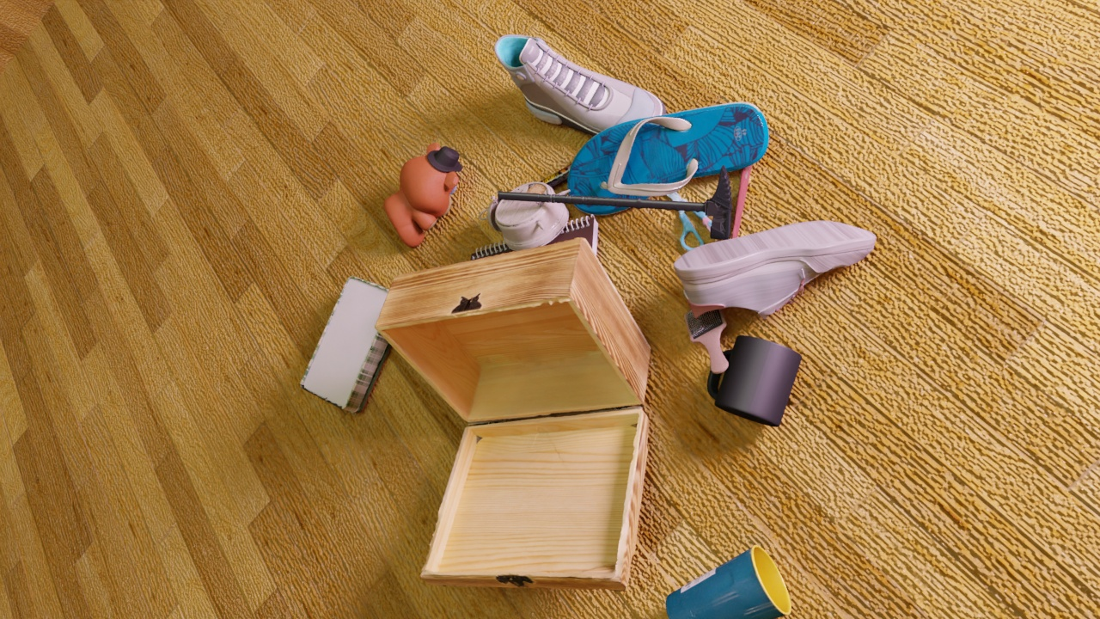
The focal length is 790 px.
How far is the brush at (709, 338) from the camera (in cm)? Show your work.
Edge pixels: (713, 309), (717, 374)
Physical span across the line of sight ≈ 8.0 cm
Span in pixels = √((717 − 713)² + (374 − 309)²) = 65 px
Distance from the camera = focal length × physical span ÷ span in pixels = 790 × 8.0 ÷ 65 = 97.2 cm
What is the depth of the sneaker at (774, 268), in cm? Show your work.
Edge pixels: (682, 287), (875, 243)
Physical span across the line of sight ≈ 24.0 cm
Span in pixels = √((875 − 682)² + (287 − 243)²) = 198 px
Distance from the camera = focal length × physical span ÷ span in pixels = 790 × 24.0 ÷ 198 = 95.8 cm
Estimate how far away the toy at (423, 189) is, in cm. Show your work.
Edge pixels: (451, 148), (403, 242)
Physical span across the line of sight ≈ 16.9 cm
Span in pixels = √((451 − 403)² + (242 − 148)²) = 106 px
Distance from the camera = focal length × physical span ÷ span in pixels = 790 × 16.9 ÷ 106 = 126.0 cm
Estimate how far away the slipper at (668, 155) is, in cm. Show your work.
Edge pixels: (568, 173), (769, 135)
Physical span across the line of sight ≈ 27.6 cm
Span in pixels = √((769 − 568)² + (173 − 135)²) = 205 px
Distance from the camera = focal length × physical span ÷ span in pixels = 790 × 27.6 ÷ 205 = 106.4 cm
